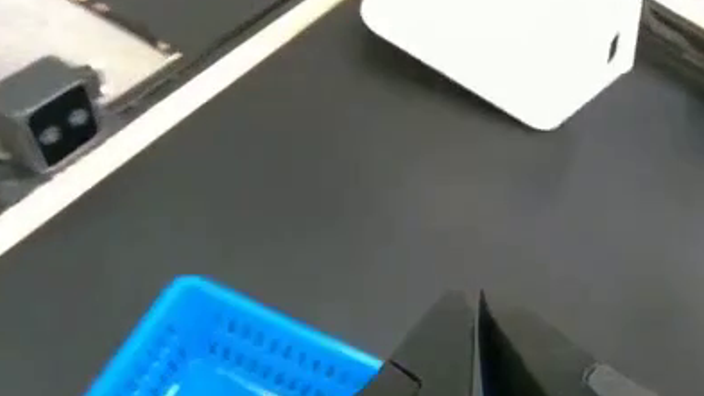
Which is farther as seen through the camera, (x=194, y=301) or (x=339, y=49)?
(x=339, y=49)

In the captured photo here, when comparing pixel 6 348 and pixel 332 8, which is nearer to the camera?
pixel 6 348

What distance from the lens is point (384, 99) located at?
1.500 feet

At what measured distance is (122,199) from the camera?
364 mm

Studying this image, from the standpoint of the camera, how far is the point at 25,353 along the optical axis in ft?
0.991

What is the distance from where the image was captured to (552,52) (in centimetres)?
42.9

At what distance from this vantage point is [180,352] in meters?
0.293

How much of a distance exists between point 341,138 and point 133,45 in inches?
14.15

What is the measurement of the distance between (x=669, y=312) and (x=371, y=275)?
0.211 m

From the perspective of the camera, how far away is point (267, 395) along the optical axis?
0.301 m

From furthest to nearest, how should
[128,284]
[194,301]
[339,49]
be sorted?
[339,49] > [128,284] > [194,301]

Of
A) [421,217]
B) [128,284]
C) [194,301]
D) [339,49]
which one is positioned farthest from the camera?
[339,49]

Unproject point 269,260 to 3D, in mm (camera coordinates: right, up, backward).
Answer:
(-47, -37, -355)

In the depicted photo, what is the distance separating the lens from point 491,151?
0.443 m

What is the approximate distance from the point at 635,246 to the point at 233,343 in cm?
29.4

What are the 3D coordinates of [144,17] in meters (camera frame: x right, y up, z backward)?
(-0.603, 0.531, -1.841)

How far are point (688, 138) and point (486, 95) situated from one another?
0.661 ft

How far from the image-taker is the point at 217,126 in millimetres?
411

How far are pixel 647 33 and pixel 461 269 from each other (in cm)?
36.9

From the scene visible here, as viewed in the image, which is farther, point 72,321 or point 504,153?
point 504,153

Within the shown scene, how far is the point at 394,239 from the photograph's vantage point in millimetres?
379

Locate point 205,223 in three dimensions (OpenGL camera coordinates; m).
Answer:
(-0.086, -0.015, -0.363)
